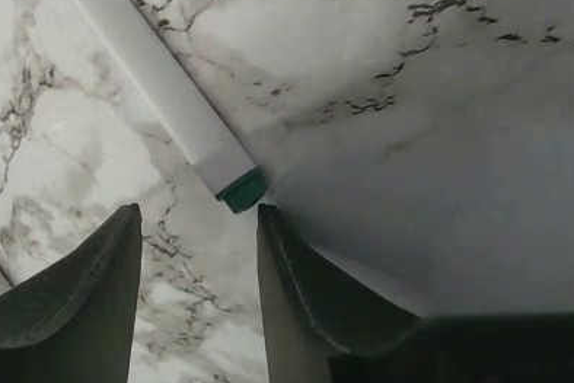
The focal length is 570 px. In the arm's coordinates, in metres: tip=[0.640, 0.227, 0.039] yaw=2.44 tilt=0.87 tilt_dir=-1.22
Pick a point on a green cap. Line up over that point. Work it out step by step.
Green cap: pixel (249, 188)
Where the gripper would land: (221, 207)
Error right in the image: about 0.007 m
Error up in the image: about 0.007 m
Image right, in the arm's axes = (cos(yaw), sin(yaw)) = (cos(2.44), sin(2.44)) = (-0.764, 0.645)
Image up, in the arm's axes = (-sin(yaw), cos(yaw)) = (-0.645, -0.764)
Move = error right * image right + error up * image up = 0.007 * (-0.764, 0.645) + 0.007 * (-0.645, -0.764) = (-0.010, -0.001) m
New position = tip + move = (0.640, 0.227) + (-0.010, -0.001) = (0.630, 0.226) m
Length of the move = sqrt((-0.010)^2 + (-0.001)^2) = 0.010 m
Lined up before the move (within 0.02 m)? 0.010 < 0.02, so yes
